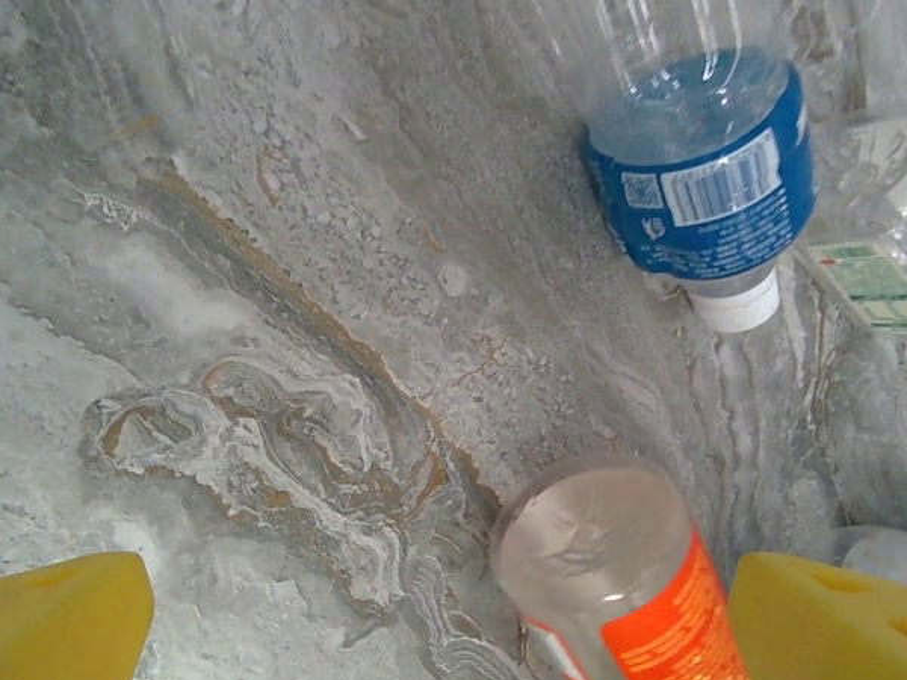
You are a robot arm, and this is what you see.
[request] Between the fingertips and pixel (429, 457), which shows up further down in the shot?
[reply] In the shot, the fingertips appear further down.
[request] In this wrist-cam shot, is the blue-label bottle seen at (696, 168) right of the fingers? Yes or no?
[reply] Yes
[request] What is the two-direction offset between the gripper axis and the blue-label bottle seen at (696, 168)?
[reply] In the tool frame, pointing the fingers straight at the blue-label bottle seen at (696, 168) calls for a shift of 6.9 cm to the right and 5.1 cm up.
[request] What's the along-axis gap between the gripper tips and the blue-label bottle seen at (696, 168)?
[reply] The approach-axis offset between the TCP and the blue-label bottle seen at (696, 168) is 9.9 cm.
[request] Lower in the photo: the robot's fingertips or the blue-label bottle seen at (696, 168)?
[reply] In the photo, the robot's fingertips appear lower than the blue-label bottle seen at (696, 168).
